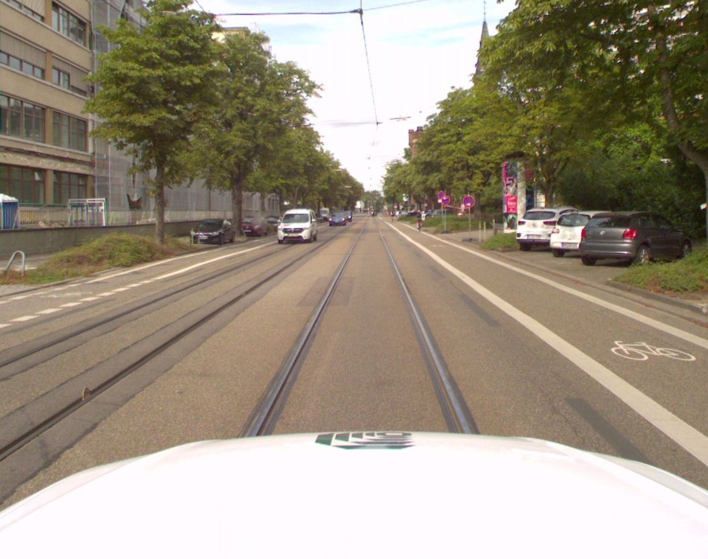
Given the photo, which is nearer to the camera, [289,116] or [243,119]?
[289,116]

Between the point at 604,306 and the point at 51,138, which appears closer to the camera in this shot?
the point at 604,306

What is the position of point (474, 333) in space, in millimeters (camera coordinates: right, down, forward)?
(1481, 633, 7362)

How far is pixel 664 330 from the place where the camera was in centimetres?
758

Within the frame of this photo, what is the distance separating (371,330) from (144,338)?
2805mm

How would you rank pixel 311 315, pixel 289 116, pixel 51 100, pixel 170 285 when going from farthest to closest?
1. pixel 51 100
2. pixel 289 116
3. pixel 170 285
4. pixel 311 315

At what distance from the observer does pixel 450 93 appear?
143ft

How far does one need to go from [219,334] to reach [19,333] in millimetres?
2801

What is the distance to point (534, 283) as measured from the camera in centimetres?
1249

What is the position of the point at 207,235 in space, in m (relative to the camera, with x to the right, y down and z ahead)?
(-7.73, -2.37, 31.12)

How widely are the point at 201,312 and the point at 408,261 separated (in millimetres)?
9668

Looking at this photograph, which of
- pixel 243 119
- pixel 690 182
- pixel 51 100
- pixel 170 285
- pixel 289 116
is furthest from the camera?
pixel 51 100

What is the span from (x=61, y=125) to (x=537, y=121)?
1329 inches

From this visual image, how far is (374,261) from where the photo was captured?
58.7 feet

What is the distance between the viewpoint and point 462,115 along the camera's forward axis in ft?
137

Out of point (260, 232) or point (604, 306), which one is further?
point (260, 232)

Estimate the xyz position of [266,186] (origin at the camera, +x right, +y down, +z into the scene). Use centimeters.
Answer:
(-819, -871, 5450)

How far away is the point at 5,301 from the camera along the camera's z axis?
38.1 ft

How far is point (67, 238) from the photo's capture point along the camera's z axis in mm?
24588

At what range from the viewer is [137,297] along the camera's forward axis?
36.5 ft

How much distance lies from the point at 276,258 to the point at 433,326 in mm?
12692

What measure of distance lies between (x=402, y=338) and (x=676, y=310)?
4650 millimetres

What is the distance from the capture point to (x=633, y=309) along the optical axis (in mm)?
9220
